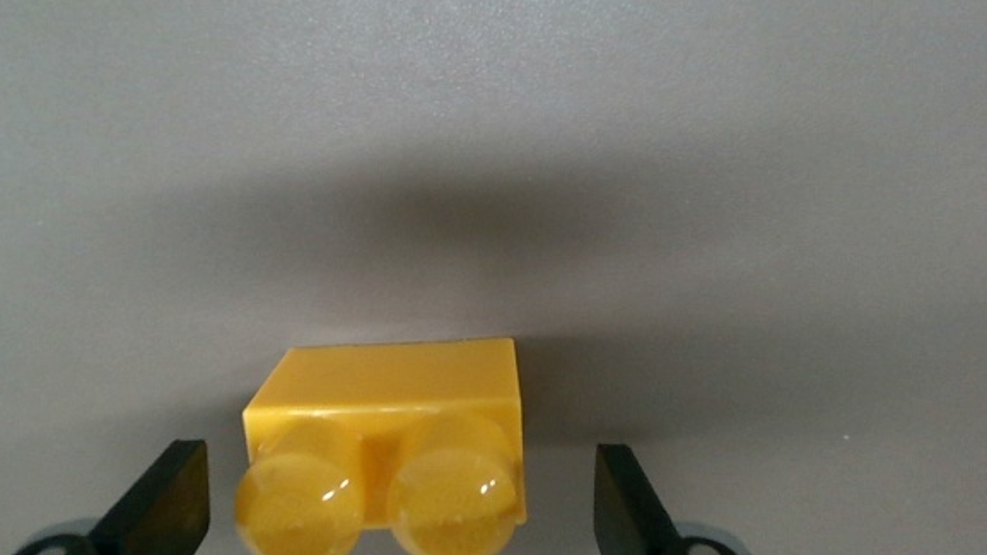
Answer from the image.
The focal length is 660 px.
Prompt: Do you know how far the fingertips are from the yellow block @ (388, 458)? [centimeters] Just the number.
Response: 1.9

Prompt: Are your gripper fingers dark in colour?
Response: Yes, both of your gripper fingers are black.

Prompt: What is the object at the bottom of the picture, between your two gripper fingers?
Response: It is a yellow toy building block.

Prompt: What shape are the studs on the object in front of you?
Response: The studs are round.

